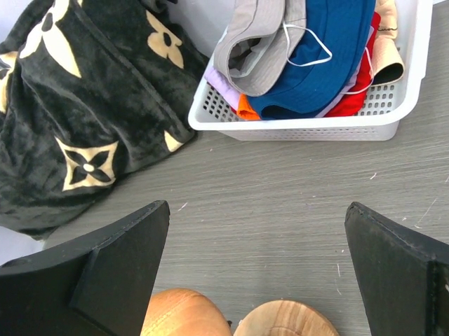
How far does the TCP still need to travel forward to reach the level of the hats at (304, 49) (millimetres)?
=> 333
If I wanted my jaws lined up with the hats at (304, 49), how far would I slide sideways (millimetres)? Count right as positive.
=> +67
